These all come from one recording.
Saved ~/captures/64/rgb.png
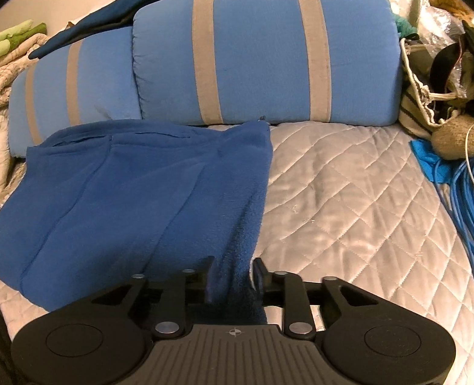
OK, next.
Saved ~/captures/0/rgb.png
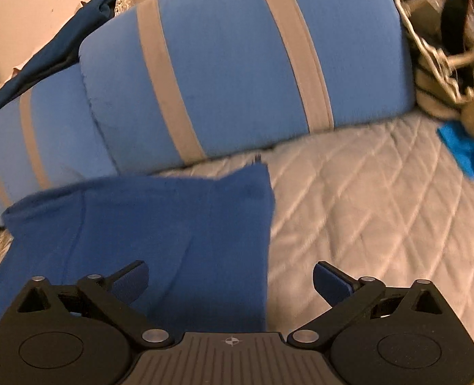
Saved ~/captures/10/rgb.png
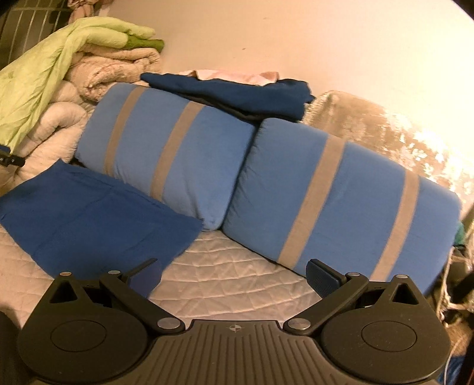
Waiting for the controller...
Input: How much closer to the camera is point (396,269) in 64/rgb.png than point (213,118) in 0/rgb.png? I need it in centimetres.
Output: 19.5
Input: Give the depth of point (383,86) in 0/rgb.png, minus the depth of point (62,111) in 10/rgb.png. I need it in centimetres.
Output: -16.3
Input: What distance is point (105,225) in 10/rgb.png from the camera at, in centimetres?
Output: 41.1
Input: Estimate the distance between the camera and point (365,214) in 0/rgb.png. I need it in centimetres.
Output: 24.0
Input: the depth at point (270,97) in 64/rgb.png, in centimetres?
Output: 39.3
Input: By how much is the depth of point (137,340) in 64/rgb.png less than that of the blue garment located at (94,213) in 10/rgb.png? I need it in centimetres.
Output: 38.2
